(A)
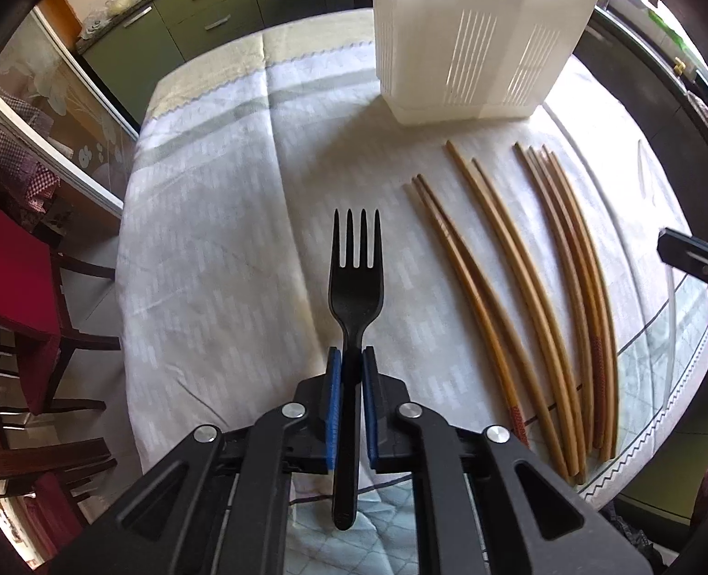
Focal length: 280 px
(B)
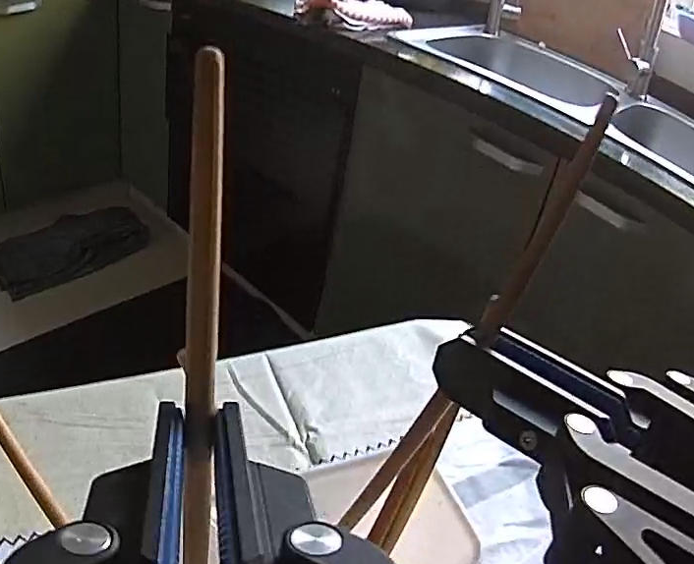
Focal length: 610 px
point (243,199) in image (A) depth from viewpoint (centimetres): 17
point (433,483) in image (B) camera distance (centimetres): 24
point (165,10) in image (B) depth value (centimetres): 136
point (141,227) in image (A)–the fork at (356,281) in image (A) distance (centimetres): 18
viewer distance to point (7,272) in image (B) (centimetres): 151
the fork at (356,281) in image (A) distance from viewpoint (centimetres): 13
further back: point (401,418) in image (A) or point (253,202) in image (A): point (253,202) in image (A)
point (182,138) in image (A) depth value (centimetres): 19
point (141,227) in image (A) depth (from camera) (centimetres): 17
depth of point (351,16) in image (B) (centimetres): 107
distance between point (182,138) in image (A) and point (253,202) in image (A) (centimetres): 12
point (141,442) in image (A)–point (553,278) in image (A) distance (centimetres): 30
